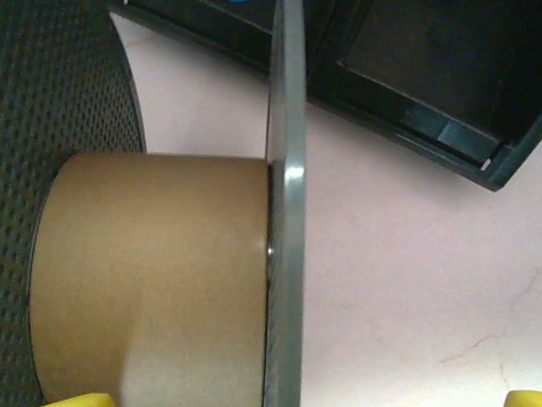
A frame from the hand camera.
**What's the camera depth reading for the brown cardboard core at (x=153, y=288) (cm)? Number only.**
12.6

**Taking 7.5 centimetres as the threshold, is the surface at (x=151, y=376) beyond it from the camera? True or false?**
True

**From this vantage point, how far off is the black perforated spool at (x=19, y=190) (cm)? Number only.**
12.1

